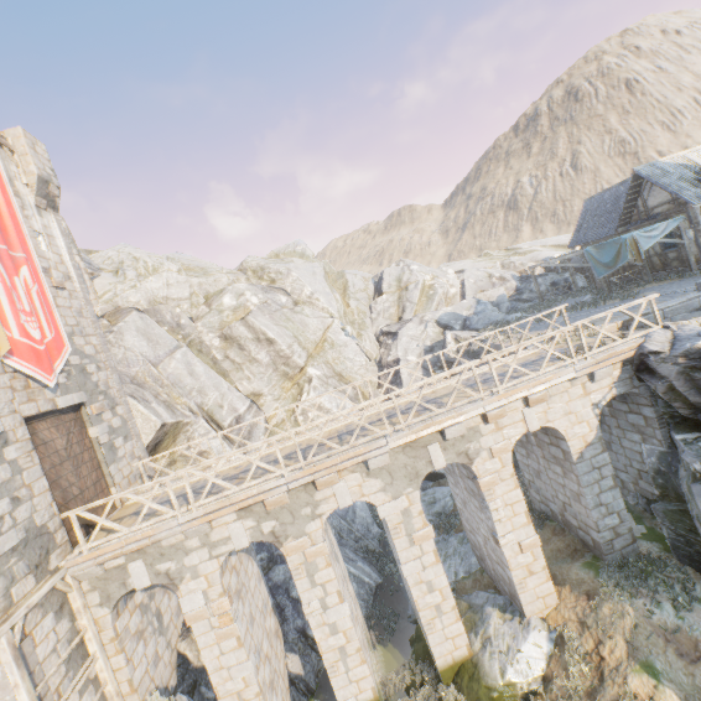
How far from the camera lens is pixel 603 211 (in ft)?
89.0

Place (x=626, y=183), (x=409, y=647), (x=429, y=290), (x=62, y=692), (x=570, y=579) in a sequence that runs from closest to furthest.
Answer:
1. (x=62, y=692)
2. (x=570, y=579)
3. (x=409, y=647)
4. (x=626, y=183)
5. (x=429, y=290)

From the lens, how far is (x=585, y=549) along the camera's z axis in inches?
532

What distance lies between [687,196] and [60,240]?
29210 mm

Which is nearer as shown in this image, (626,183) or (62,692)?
(62,692)

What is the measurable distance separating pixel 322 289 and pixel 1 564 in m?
26.3

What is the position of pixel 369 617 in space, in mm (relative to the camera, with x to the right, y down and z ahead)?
(753, 10653, 16292)

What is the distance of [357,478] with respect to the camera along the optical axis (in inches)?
454

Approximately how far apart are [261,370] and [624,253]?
2207cm

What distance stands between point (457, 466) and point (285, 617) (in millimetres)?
9052

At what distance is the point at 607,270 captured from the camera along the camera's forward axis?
22131 millimetres

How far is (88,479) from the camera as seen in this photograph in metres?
13.1

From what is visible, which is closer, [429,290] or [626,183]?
[626,183]

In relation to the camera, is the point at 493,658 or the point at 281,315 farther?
the point at 281,315

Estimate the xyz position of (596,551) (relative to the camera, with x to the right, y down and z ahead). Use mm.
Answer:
(7834, 6401, 12986)

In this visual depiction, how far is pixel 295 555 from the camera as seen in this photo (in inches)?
449

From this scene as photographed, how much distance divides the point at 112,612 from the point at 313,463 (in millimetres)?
6617

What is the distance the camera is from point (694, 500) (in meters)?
10.6

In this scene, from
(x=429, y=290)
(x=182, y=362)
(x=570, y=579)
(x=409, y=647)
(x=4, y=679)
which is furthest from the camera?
(x=429, y=290)

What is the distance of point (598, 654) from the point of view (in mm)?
10732

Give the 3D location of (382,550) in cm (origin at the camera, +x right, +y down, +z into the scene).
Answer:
(155, 991, 2012)

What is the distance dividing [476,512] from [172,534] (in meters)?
9.41

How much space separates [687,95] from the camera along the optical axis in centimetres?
7218
